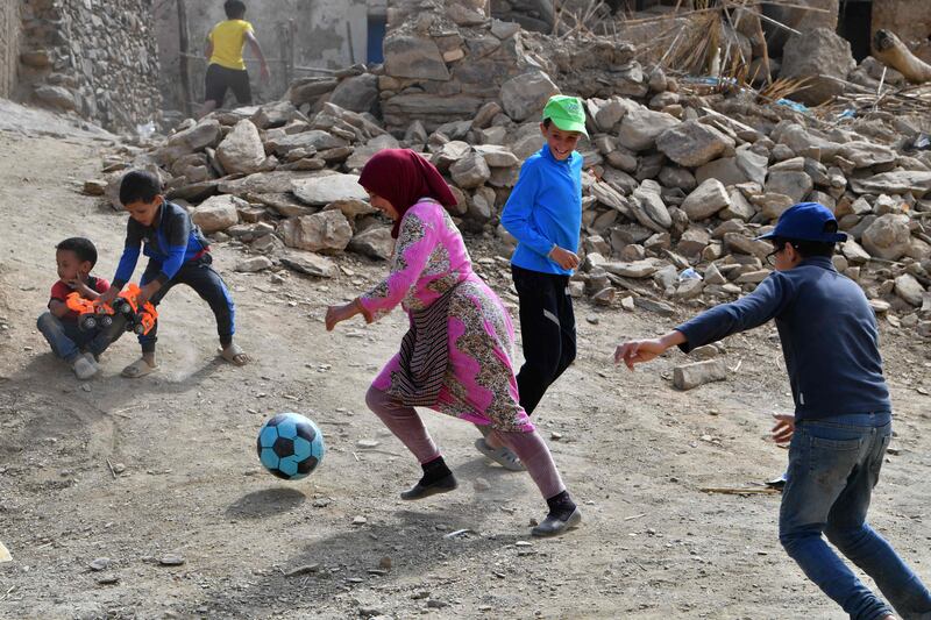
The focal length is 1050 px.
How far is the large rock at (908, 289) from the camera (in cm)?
904.7
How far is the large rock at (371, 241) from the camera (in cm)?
866.4
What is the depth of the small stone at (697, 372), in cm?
746.1
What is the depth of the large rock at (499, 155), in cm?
925.0
